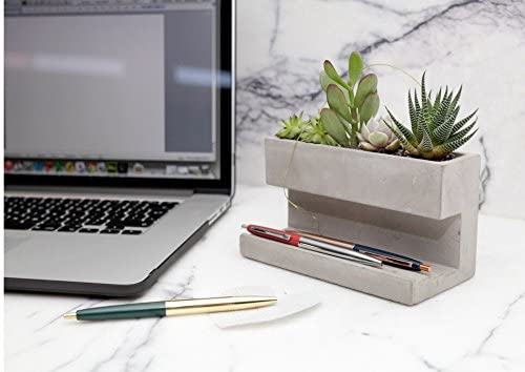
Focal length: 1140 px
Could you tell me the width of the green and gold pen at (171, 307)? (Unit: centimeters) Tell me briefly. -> About 1.0 cm across.
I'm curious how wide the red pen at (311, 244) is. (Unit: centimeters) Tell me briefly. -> About 0.8 cm across.
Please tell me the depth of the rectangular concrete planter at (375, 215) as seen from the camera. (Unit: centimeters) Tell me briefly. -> Roughly 87.9 cm.
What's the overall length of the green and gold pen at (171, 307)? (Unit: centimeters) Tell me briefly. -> 14.7 cm end to end.
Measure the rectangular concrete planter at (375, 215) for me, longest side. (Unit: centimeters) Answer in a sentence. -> My estimate is 15.9 cm.
